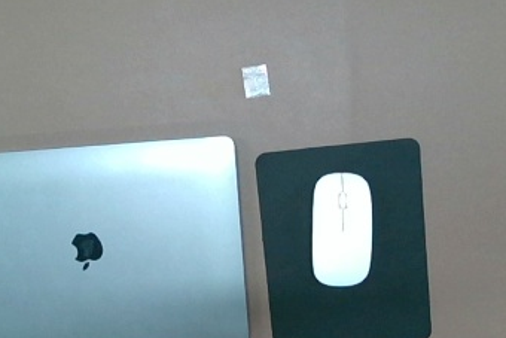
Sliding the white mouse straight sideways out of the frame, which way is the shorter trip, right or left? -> Right
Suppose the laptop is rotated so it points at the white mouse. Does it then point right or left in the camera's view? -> Right
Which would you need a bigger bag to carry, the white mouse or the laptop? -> The laptop
